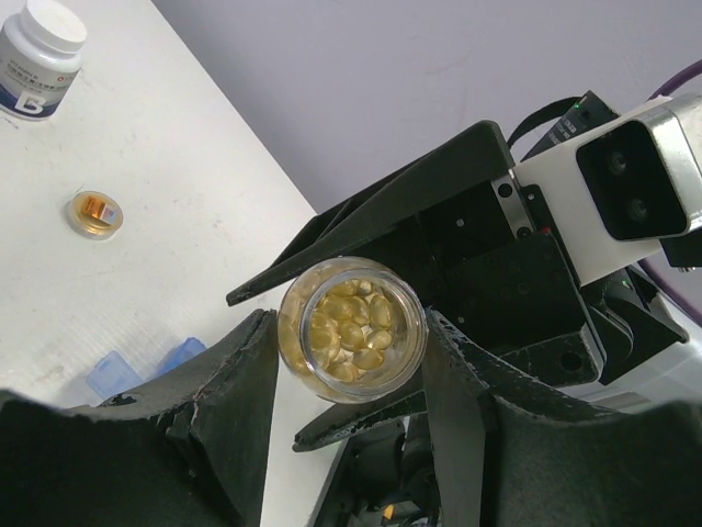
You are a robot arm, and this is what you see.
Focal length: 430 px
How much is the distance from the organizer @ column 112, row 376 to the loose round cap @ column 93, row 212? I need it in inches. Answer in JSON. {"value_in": 6}
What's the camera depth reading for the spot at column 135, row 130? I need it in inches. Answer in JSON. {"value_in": 17}
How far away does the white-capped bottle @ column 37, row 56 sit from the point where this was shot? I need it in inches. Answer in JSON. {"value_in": 12}
